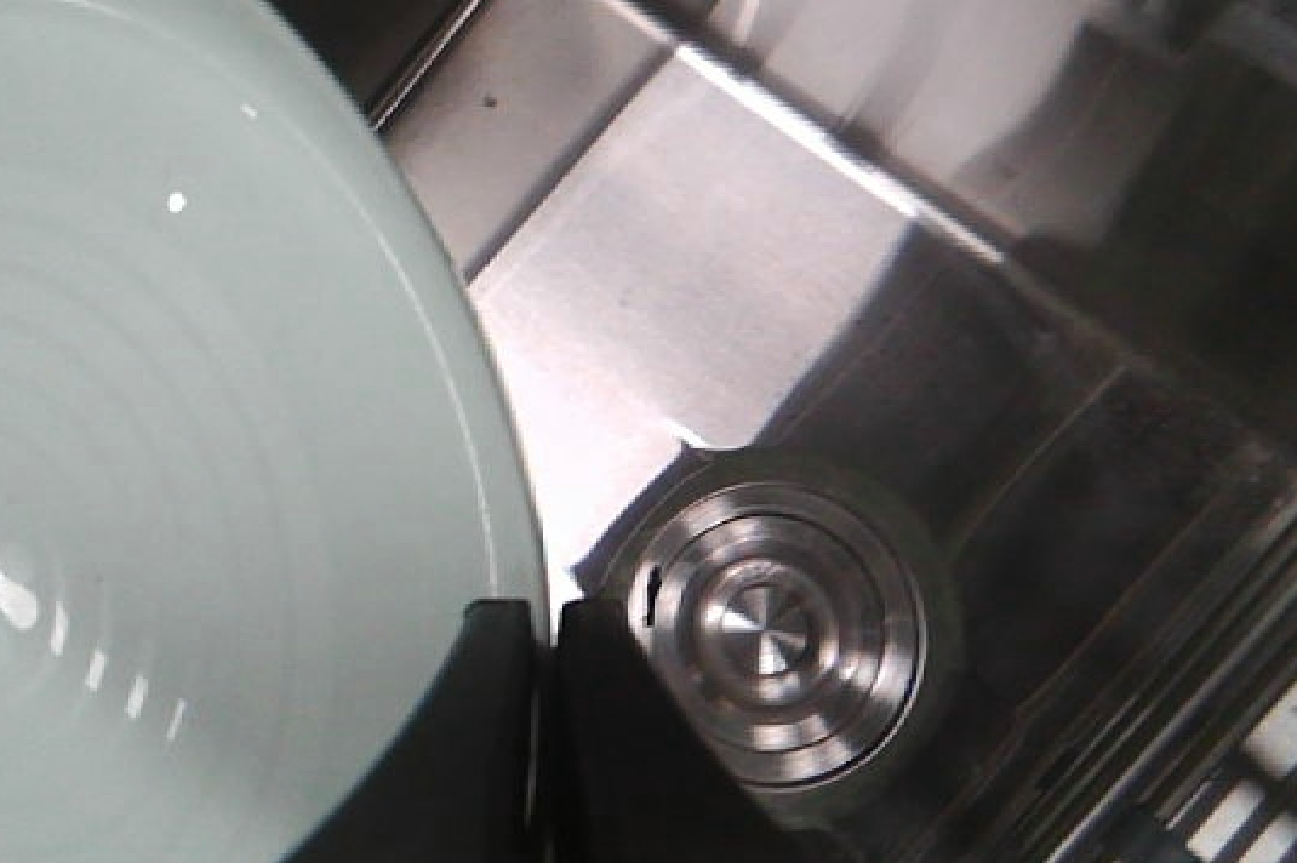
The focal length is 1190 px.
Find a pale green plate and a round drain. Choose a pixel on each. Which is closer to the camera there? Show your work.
Pale green plate: at (149, 481), depth ≈ 14.7 cm
Round drain: at (789, 614), depth ≈ 43.8 cm
Compare the depths: 14.7 < 43.8
Closer: pale green plate
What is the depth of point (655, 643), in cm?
45.3
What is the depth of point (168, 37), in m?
0.142
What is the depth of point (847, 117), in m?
0.459
